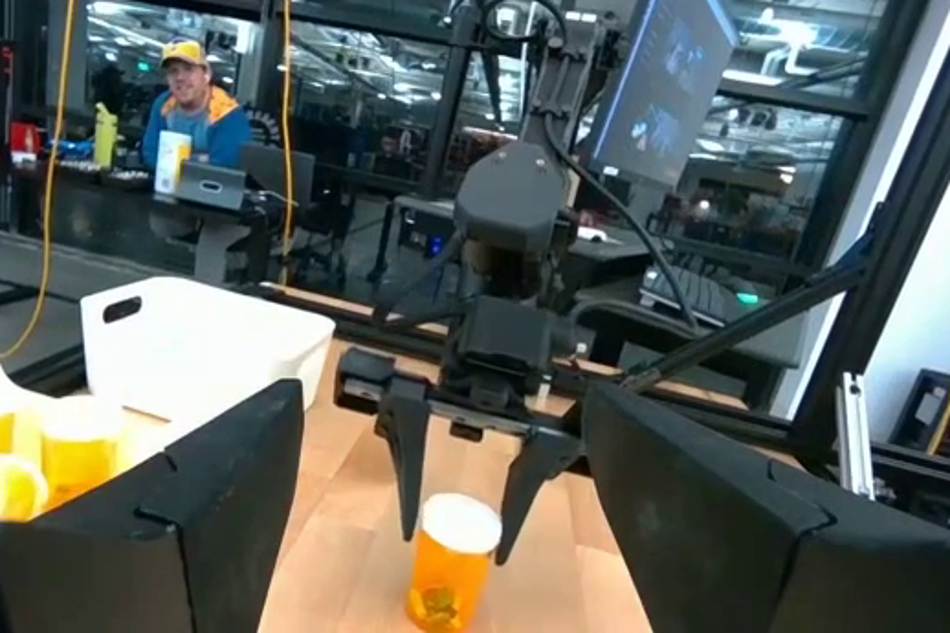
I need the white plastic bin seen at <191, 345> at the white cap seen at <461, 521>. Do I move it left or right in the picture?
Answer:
Right.
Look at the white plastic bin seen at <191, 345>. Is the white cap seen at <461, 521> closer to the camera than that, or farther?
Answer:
Closer.
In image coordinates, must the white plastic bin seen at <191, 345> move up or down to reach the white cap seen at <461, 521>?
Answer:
Down.
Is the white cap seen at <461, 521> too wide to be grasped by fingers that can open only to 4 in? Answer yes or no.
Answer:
No.
